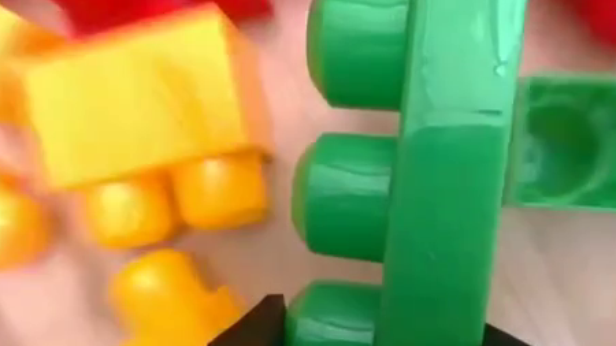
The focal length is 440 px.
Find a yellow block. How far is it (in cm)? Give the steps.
Position in the image: (145, 104)
Edge pixels: (131, 27), (156, 168)
Span in the image = sqrt((156 - 131)^2 + (168 - 27)^2) = 143 px
Actual span: about 4.0 cm
Distance from the camera = focal length * actual span / span in the image = 440 * 4.0 / 143 = 12.3 cm
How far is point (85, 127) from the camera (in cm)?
12.9
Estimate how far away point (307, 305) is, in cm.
8.7
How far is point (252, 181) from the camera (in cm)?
13.4
